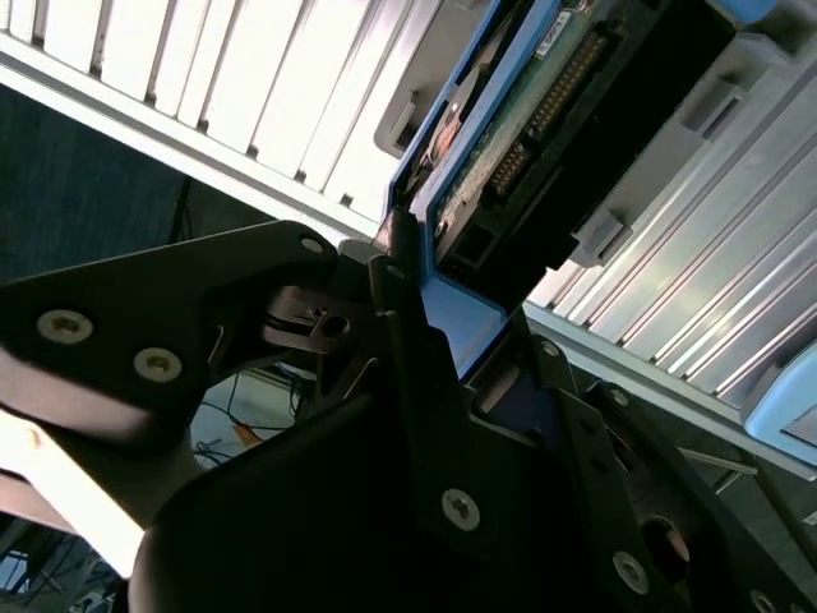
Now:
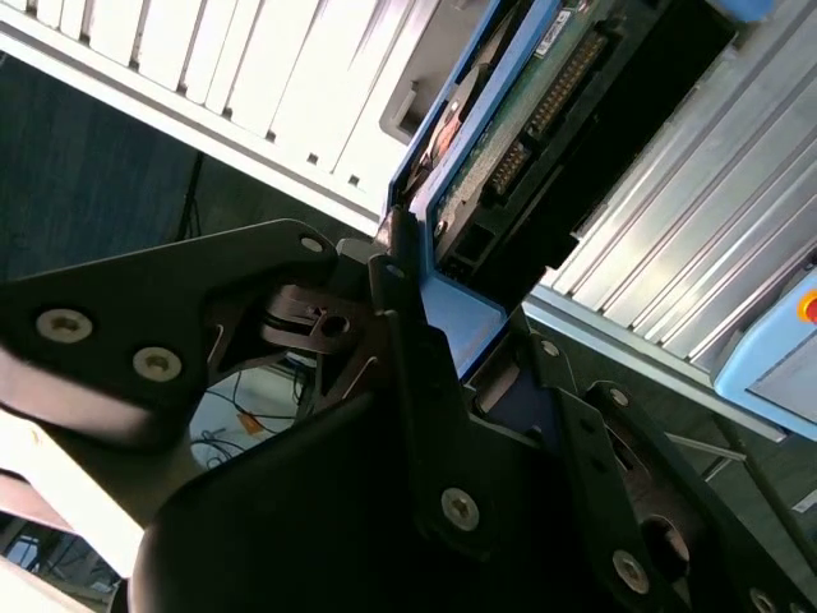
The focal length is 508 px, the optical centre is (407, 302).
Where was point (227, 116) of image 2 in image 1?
[203, 130]
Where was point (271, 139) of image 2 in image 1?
[252, 155]
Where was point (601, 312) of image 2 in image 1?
[621, 344]
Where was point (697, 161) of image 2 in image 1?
[734, 180]
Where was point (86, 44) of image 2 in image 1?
[41, 49]
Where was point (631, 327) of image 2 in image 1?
[653, 360]
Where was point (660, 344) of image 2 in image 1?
[685, 377]
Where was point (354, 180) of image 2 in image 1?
[346, 200]
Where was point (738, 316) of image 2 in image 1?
[774, 347]
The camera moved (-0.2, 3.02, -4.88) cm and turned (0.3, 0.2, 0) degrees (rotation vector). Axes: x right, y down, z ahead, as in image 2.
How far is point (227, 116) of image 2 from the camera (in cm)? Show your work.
Match in image 1: (203, 130)
Lens distortion: small
Without the rotation = (203, 130) rotated by (-0.3, -0.2, 0) degrees = (201, 133)
Disparity in x = 201 - 227 = -26 px
Pixels from centre = 201 - 407 = -206 px
Depth = (focal length * move right - pixels from centre * move ahead) / disparity = (508 * (-0.2) - (-206) * (-4.88)) / (-26) = (-101.6 - 1005.28) / (-26) = -1106.88 / (-26) = 42.6 cm
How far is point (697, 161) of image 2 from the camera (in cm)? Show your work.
Match in image 1: (734, 180)
Lens distortion: small
Without the rotation = (734, 180) rotated by (-0.3, -0.2, 0) degrees = (731, 183)
Disparity in x = 731 - 697 = 34 px
Pixels from centre = 731 - 407 = 324 px
Depth = (focal length * move right - pixels from centre * move ahead) / disparity = (508 * (-0.2) - 324 * (-4.88)) / 34 = (-101.6 - (-1581.12)) / 34 = 1479.52 / 34 = 43.5 cm
